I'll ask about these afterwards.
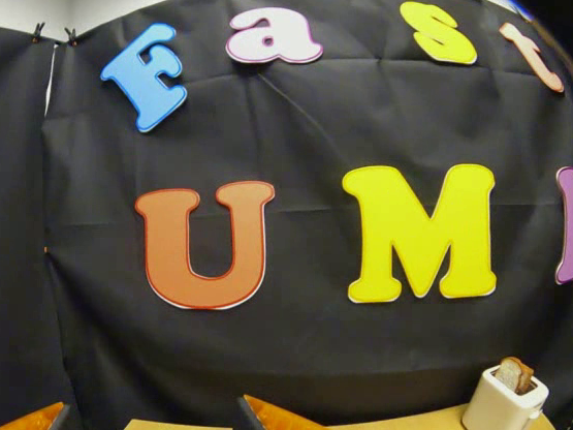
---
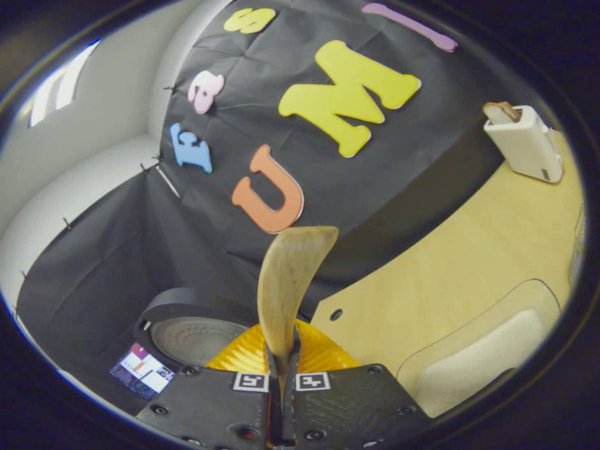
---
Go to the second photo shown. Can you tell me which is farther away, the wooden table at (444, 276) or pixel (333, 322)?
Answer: pixel (333, 322)
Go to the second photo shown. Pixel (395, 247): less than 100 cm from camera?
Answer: yes
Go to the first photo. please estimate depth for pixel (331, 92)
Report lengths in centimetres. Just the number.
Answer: 61.8
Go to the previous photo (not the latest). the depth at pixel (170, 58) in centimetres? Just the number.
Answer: 66.9
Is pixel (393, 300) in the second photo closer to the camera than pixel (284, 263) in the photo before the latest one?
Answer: yes
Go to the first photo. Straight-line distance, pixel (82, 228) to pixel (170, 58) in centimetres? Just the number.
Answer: 52.0
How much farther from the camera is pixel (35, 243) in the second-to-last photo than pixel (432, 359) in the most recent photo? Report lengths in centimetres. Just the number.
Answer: 40.7
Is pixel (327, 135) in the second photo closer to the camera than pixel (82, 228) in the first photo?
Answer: yes
